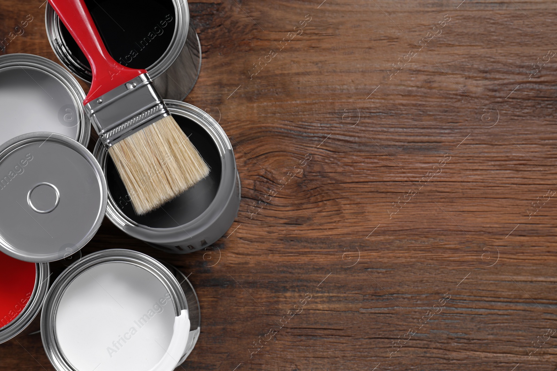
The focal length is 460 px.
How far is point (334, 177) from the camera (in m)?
0.394
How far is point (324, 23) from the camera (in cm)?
39.9
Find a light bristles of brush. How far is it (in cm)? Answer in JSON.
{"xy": [157, 164], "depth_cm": 32.7}
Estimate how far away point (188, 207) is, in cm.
35.1
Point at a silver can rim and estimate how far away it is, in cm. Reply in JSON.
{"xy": [214, 204], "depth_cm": 32.8}
